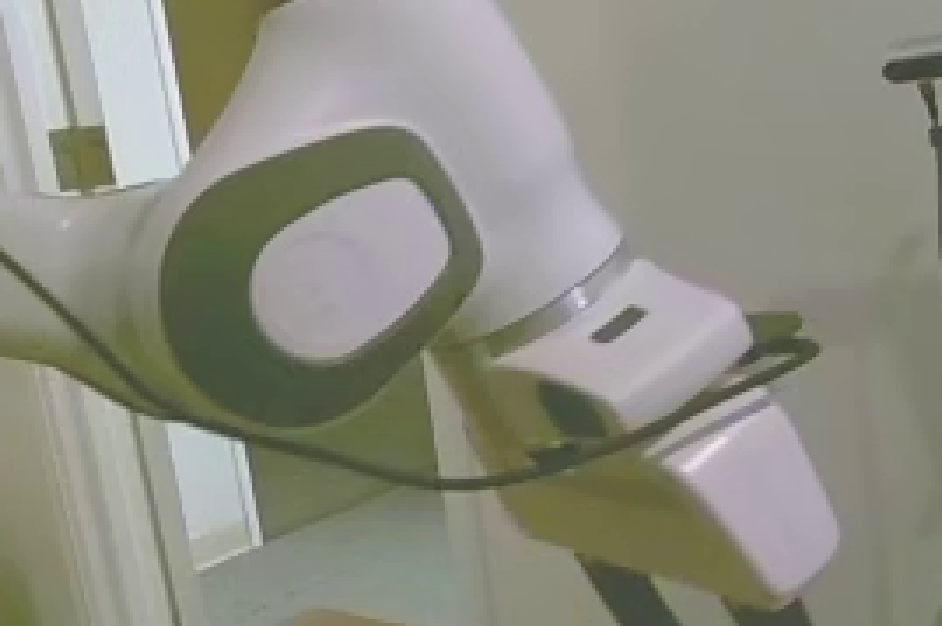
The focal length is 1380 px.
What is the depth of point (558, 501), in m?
0.590
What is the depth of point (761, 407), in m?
0.477
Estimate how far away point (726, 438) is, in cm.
47.0
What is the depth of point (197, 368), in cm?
43.8
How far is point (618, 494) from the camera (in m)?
0.537
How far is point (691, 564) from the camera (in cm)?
52.0
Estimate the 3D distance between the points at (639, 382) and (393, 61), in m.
0.135
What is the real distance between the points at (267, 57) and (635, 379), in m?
0.165
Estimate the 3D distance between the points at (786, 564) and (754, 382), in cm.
6.4
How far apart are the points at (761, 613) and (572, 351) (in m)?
0.127
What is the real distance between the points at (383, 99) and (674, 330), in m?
0.125
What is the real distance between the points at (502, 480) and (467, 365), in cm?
12.8
